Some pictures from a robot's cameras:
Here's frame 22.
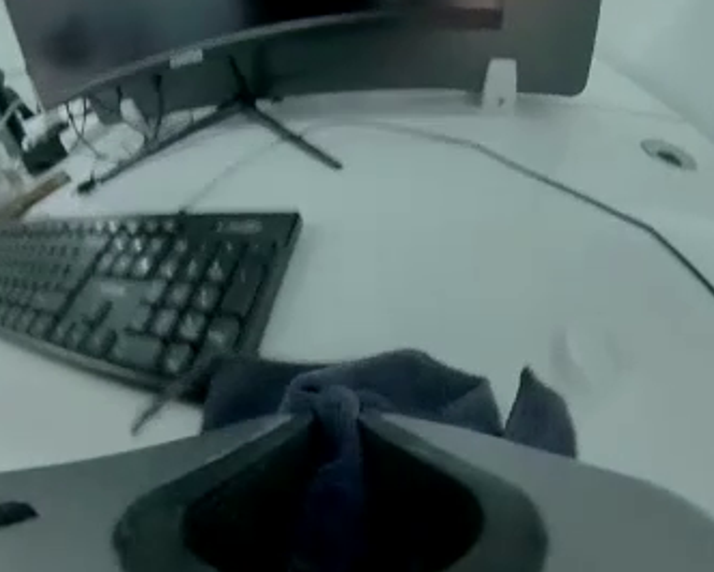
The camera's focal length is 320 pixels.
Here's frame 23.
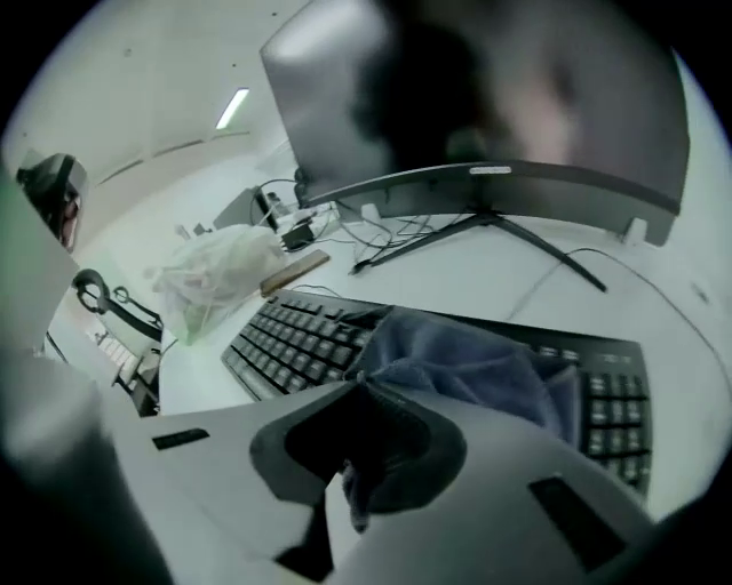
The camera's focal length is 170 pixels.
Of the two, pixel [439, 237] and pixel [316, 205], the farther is pixel [316, 205].
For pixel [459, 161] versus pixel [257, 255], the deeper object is pixel [257, 255].
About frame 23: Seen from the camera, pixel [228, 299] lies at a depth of 29.3cm.
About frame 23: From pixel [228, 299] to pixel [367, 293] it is 29.0cm.
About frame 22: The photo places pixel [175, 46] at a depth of 25.8cm.
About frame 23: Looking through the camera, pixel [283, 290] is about 24.3cm away.
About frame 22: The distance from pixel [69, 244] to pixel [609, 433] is 38.5cm.
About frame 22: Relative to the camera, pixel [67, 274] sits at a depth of 19.7cm.
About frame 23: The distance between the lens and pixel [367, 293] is 22.1cm.
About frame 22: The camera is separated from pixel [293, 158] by 28.9cm.
